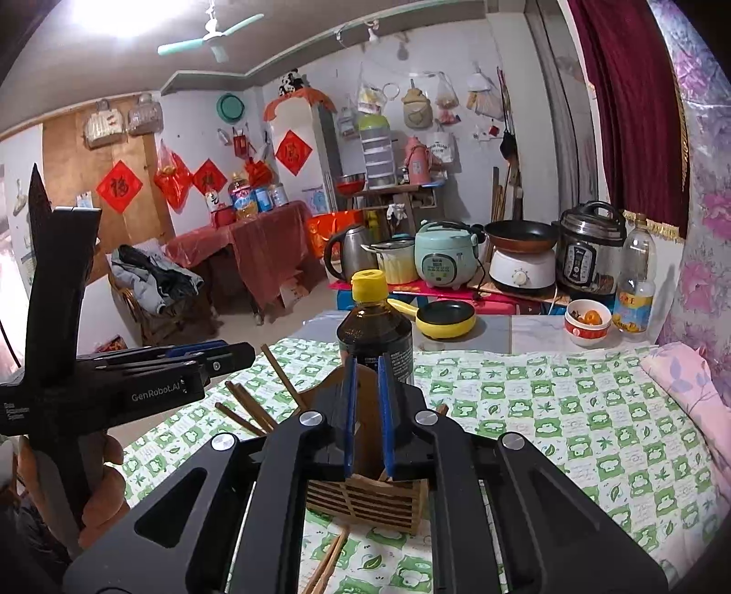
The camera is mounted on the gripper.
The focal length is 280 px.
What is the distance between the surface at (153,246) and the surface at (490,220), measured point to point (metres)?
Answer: 2.766 metres.
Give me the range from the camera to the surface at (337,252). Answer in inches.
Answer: 44.9 inches.
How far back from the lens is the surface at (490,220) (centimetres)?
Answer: 217.5 centimetres.
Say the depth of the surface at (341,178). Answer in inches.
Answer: 80.0 inches.
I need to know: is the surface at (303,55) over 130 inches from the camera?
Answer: No.
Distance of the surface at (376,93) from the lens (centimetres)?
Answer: 203.4 centimetres.
